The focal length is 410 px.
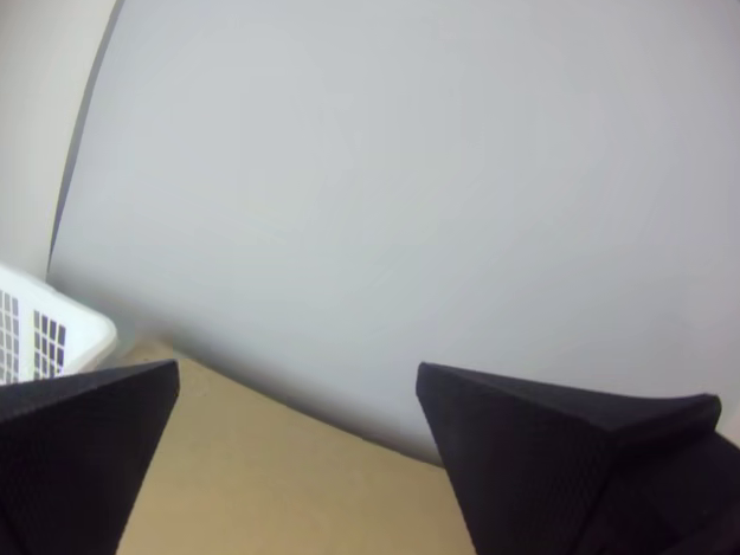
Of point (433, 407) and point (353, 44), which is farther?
point (353, 44)

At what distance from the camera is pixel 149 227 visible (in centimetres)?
71.9

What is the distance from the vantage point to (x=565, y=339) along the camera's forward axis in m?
0.717

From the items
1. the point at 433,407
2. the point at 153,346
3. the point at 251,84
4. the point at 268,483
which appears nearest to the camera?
the point at 433,407

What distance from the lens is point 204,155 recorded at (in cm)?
67.3

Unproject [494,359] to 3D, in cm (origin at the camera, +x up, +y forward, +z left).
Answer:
(-15.2, 73.8, -23.8)

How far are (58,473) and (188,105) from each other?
29.49 inches

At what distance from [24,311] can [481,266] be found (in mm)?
776

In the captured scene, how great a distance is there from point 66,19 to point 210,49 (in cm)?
42.6

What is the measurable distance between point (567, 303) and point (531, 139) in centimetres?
29.9

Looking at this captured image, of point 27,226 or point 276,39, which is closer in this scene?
point 276,39

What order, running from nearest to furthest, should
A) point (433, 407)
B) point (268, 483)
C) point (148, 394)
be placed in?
point (148, 394) → point (433, 407) → point (268, 483)

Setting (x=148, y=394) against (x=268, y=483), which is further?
(x=268, y=483)

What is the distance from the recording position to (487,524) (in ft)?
0.249

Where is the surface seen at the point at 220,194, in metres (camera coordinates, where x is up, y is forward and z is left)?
(0.151, 0.692, 0.266)

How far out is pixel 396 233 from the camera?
27.09 inches

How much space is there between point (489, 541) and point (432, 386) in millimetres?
43

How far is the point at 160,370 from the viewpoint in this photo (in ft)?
0.290

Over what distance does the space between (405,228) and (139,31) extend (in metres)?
0.652

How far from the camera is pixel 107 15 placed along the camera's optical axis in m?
0.596

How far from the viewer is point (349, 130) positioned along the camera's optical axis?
64.7 centimetres

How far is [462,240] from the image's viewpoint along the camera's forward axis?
683 millimetres

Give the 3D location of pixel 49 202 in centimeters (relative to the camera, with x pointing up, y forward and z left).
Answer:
(17.5, 72.2, 73.5)
